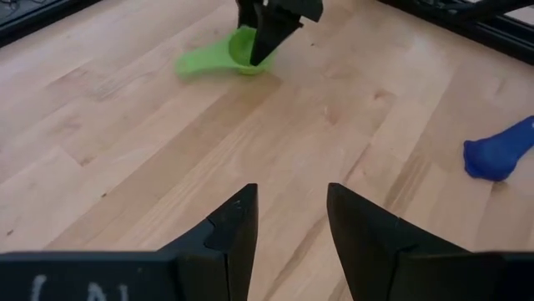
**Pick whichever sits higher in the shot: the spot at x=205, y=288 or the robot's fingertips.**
The robot's fingertips.

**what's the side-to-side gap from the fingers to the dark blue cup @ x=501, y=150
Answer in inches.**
10.4 in to the right.

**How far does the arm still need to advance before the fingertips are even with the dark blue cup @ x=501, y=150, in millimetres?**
203 mm.

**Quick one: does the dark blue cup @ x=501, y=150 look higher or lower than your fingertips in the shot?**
Higher.

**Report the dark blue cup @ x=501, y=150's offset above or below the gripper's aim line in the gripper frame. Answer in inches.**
2.0 in down.

